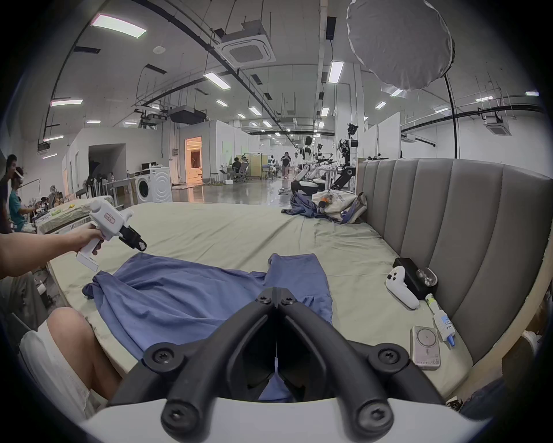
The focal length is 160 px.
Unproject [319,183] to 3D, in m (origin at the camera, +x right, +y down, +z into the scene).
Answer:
(1.221, -1.084, 4.436)

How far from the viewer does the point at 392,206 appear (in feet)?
1.822

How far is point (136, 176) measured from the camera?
2.500 meters

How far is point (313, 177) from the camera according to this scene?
4719 millimetres

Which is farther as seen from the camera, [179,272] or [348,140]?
[348,140]

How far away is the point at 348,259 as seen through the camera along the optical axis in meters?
0.487

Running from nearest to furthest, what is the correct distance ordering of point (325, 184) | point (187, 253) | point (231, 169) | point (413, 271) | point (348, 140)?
point (413, 271), point (187, 253), point (348, 140), point (325, 184), point (231, 169)

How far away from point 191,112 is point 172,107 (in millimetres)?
1263

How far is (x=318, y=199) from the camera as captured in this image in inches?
39.85

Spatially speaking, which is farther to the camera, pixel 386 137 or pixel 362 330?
pixel 386 137

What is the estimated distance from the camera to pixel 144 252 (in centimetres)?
46.8

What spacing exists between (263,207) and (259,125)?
7427 millimetres

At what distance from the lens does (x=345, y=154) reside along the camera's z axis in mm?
2335

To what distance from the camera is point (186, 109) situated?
5.052 meters

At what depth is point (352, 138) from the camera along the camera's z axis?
88.49 inches

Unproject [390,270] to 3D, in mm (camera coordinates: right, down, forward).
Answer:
(349, 148, 411)

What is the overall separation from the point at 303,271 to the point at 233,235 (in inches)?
14.44

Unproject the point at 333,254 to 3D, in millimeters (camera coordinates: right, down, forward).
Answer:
(192, 109, 525)

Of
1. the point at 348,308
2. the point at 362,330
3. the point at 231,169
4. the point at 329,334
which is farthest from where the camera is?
the point at 231,169

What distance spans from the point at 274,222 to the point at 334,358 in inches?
31.19

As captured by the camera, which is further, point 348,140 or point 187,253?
point 348,140

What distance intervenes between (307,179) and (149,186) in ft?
12.805

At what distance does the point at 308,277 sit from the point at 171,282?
340mm
